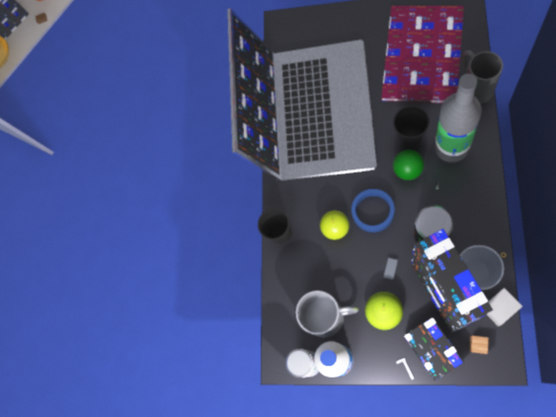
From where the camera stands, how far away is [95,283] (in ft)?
6.957

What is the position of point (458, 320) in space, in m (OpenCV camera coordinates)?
(0.314, 0.196, 0.965)

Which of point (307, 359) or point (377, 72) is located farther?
point (377, 72)

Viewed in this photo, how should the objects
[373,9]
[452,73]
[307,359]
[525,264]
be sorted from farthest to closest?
[525,264] > [373,9] > [452,73] > [307,359]

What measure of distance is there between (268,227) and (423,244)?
38.7 cm

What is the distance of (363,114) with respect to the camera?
131.0cm

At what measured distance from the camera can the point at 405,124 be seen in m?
1.282

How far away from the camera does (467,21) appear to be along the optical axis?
1.335 metres

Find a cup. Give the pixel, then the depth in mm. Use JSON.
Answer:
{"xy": [275, 226], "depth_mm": 1288}

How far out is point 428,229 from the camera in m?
1.109

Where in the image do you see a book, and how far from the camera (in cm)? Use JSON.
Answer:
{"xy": [423, 53], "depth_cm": 132.2}

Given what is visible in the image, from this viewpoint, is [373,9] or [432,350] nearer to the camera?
[432,350]

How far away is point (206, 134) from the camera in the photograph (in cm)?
219.8

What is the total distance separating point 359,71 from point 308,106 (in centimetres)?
15.0

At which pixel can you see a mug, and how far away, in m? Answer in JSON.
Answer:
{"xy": [484, 70], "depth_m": 1.254}

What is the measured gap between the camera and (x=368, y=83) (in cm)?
134.3

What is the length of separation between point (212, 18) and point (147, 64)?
0.333 metres

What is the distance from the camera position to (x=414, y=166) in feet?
3.938

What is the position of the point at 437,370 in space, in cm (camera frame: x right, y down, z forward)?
(31.1, 31.5, 107.7)

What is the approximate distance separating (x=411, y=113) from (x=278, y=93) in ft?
1.083

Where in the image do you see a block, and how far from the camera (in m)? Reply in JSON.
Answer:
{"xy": [503, 307], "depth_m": 1.111}
